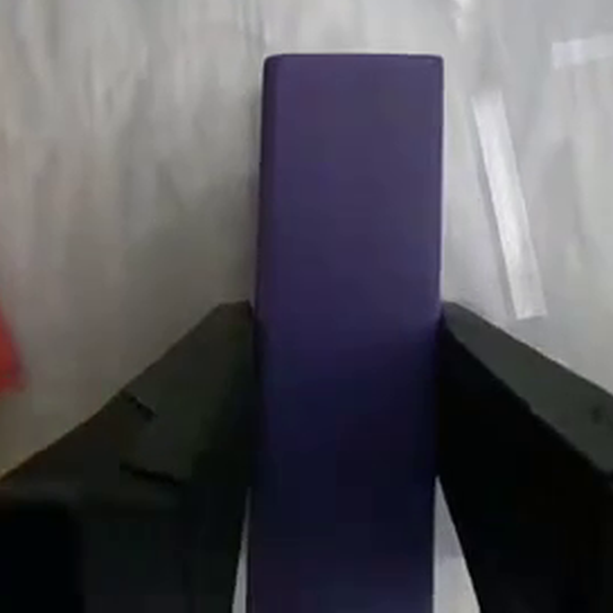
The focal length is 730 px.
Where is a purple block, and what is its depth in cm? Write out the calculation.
Position in the image: (350, 170)
Edges: (259, 332), (432, 337)
Apparent size = √((432 - 259)² + (337 - 332)²) = 173 px
Actual size ≈ 2.2 cm
Distance from the camera = focal length · actual size / apparent size = 730 · 2.2 / 173 = 9.3 cm
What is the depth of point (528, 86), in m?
0.115
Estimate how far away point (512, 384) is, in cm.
7.5
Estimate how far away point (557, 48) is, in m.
0.116
